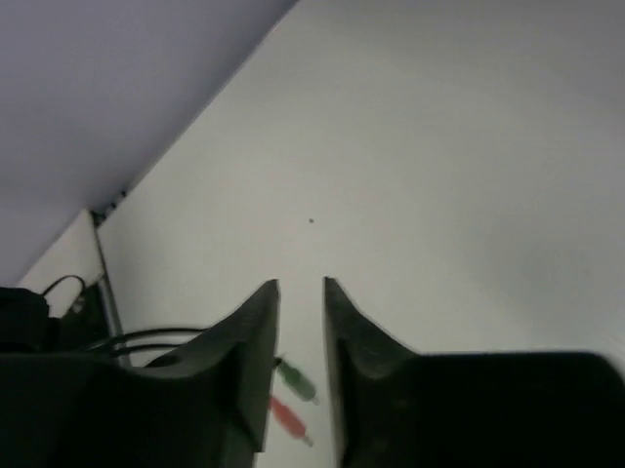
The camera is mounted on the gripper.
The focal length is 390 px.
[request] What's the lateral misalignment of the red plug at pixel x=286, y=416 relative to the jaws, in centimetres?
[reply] 2.0 centimetres to the left
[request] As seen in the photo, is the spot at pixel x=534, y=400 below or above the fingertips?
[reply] below
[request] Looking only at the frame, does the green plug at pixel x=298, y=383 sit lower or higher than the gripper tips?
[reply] lower
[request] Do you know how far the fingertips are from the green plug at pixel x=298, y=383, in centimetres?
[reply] 23.9 centimetres
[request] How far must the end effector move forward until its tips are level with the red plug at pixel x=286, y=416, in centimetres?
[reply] 1.8 centimetres
